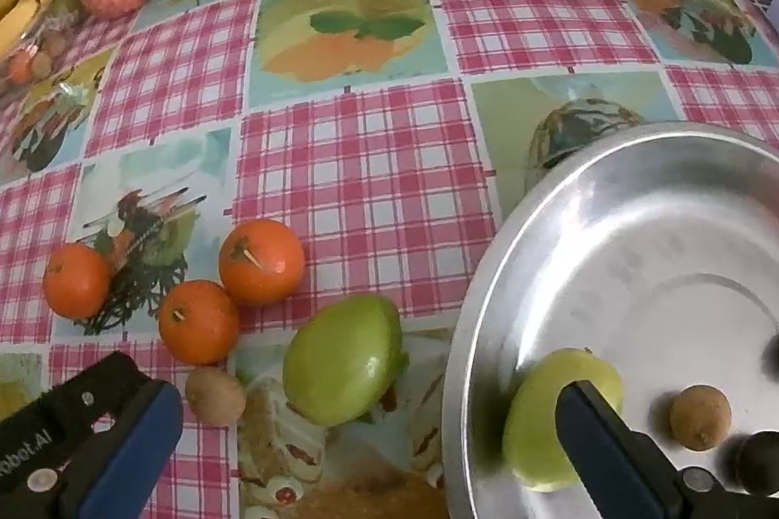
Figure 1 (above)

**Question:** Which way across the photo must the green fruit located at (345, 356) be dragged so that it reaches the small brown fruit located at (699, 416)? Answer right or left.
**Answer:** right

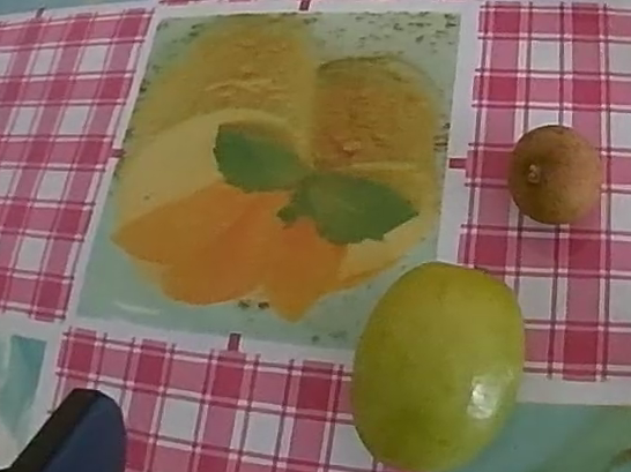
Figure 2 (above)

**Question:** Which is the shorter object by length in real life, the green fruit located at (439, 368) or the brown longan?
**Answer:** brown longan

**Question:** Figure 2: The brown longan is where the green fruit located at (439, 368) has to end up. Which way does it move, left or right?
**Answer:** right

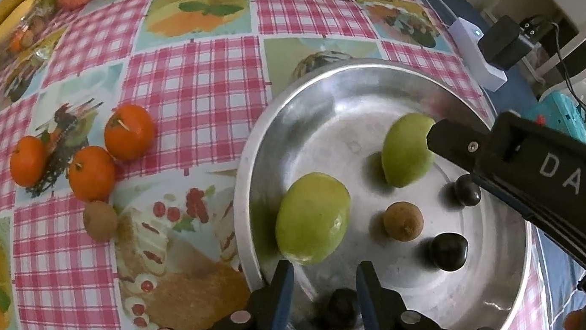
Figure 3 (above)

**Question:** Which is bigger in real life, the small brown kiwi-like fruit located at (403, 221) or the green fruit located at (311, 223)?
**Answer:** green fruit

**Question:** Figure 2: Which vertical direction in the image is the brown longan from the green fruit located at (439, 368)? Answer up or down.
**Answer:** up

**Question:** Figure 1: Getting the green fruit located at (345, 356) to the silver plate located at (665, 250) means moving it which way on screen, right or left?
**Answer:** right

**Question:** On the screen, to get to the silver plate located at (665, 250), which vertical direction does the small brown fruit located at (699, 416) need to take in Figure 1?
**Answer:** up

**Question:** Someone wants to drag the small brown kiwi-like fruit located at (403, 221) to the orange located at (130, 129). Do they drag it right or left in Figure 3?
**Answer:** left

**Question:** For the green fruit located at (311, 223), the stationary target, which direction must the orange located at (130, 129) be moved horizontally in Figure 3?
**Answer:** right

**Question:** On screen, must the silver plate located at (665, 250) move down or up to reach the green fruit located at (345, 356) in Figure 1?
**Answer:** down

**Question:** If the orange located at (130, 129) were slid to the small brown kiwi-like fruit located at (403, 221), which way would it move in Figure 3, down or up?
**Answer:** down

